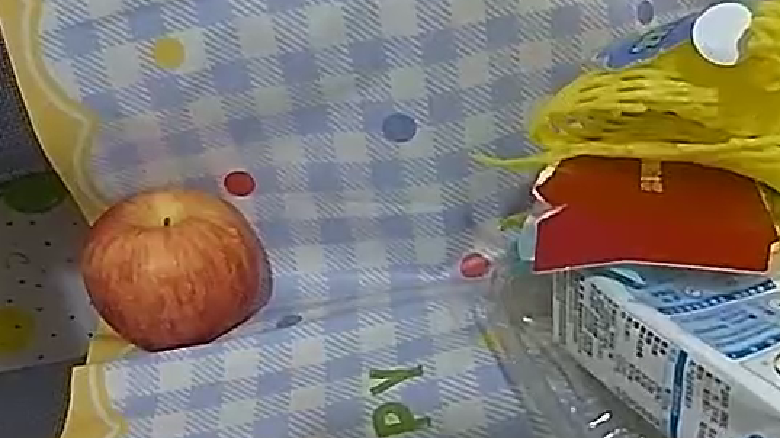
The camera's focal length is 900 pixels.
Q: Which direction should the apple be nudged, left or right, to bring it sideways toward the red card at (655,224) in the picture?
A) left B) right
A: B
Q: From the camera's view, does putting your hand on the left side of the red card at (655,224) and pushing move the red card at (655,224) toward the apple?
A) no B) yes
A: A
